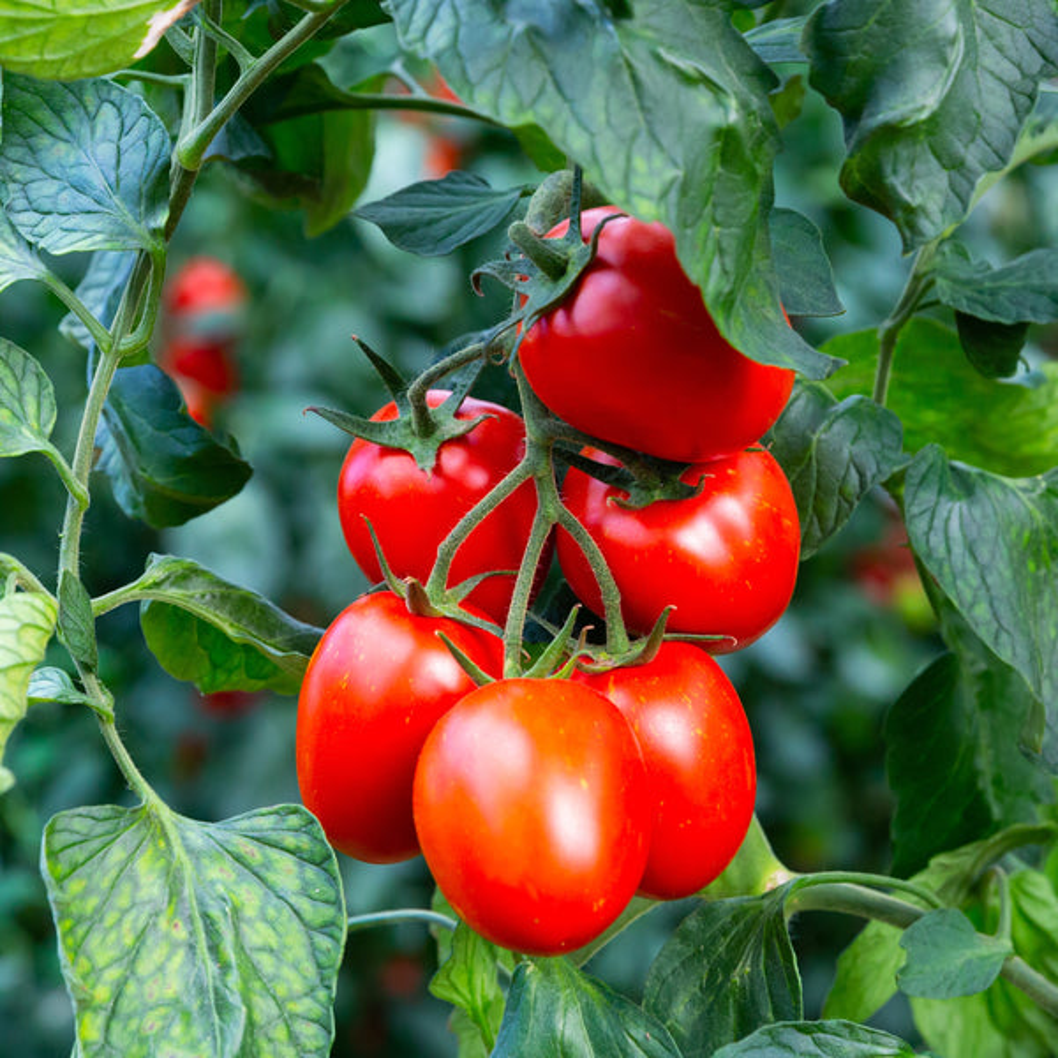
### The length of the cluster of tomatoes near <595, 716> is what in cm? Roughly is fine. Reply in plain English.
17 centimeters.

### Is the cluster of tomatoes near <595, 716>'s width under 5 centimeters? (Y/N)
N.

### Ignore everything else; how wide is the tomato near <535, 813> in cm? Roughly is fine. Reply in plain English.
Approximately 5 centimeters.

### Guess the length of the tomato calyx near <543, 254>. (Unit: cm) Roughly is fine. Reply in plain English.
Roughly 5 centimeters at its longest.

